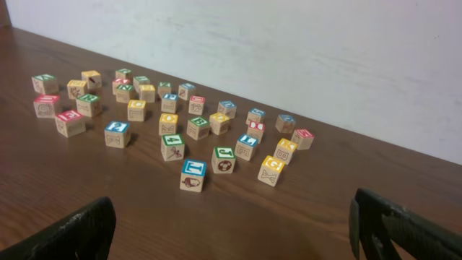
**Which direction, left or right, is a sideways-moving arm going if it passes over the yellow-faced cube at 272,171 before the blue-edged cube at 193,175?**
left

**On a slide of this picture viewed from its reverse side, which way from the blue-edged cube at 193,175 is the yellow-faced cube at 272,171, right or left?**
left

